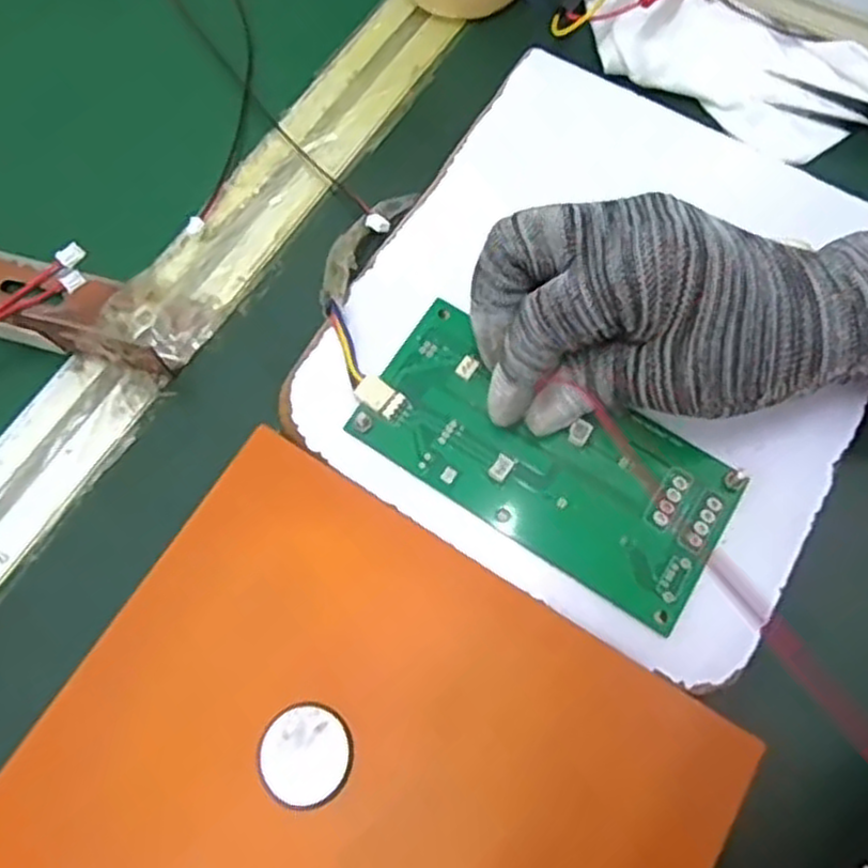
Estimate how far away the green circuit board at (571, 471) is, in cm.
29.2
